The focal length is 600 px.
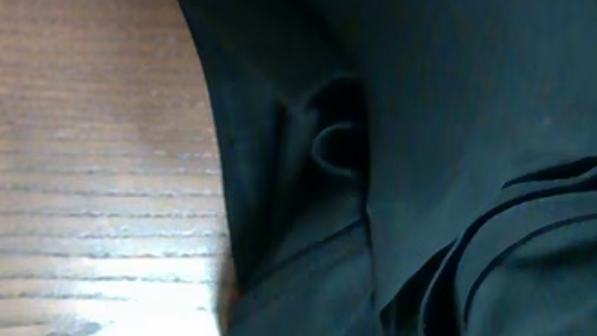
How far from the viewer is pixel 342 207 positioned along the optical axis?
16.9 centimetres

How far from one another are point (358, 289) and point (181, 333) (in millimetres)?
73

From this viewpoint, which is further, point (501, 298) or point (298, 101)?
point (501, 298)

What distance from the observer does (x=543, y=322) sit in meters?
0.20

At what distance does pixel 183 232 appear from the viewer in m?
0.20

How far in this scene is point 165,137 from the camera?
19.8 cm

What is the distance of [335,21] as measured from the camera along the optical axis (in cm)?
16.5

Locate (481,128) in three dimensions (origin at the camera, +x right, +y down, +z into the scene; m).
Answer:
(0.051, -0.011, 0.168)

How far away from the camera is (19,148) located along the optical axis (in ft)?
0.63

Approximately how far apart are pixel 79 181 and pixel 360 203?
9.4 centimetres

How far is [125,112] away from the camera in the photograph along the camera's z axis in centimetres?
19.5

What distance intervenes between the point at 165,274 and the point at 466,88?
0.12 meters

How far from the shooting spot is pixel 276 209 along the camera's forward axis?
0.19m

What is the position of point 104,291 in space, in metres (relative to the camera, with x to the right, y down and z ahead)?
(-0.067, 0.043, 0.201)

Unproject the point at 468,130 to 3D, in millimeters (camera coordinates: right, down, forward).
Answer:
(47, -10, 166)

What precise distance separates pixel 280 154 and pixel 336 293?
4.6cm

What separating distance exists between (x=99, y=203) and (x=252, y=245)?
53mm

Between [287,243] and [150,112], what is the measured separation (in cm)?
6.5

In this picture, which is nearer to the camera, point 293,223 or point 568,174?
point 293,223

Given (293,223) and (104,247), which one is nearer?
(293,223)

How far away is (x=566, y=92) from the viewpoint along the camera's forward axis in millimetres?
182
